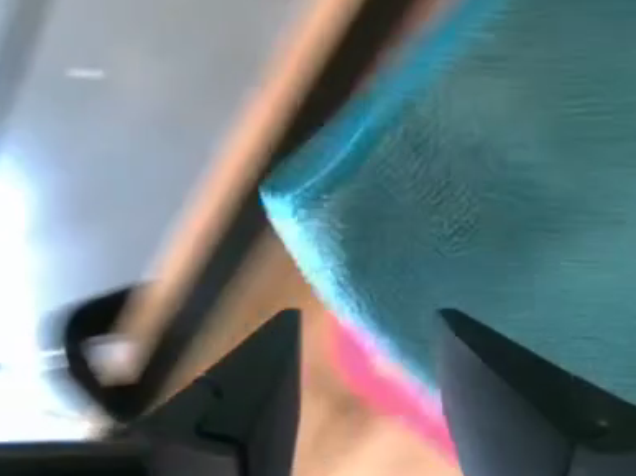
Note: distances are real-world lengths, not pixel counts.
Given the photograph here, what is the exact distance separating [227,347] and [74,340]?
3.70 inches

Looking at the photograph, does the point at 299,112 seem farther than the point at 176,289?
No

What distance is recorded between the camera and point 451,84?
15.3 centimetres

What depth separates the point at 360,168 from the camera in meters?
0.159

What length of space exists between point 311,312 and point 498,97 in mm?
127

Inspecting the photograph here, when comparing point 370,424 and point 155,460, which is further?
point 370,424

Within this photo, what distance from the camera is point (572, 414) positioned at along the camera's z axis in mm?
63

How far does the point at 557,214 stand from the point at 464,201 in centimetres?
2.8

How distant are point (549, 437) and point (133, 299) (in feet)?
0.817

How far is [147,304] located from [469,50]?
0.653 feet

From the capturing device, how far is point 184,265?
0.264 metres

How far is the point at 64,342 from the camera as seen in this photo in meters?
0.293

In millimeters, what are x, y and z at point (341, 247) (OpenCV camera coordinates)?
(7, 3, 162)

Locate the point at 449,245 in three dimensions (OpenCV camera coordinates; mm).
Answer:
(39, 2, 159)

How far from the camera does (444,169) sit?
156mm

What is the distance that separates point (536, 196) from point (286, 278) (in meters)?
0.122

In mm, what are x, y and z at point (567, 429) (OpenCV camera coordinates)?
(29, 22, 60)

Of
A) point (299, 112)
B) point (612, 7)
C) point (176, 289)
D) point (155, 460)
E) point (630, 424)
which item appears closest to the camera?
point (155, 460)

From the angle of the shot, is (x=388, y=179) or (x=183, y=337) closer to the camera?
(x=388, y=179)

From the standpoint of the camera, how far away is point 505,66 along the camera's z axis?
15.1 centimetres

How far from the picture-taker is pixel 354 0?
0.212 m

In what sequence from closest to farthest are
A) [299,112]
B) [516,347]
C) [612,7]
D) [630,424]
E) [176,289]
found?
[630,424]
[516,347]
[612,7]
[299,112]
[176,289]

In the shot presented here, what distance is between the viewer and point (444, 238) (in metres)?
0.159
